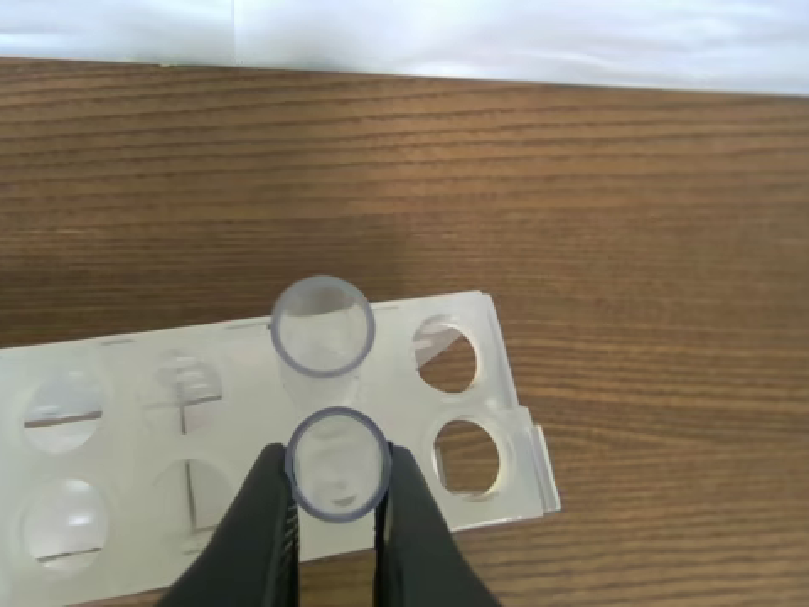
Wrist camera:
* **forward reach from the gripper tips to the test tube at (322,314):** 0.041 meters
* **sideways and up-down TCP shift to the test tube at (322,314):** 0.004 meters left and 0.011 meters up
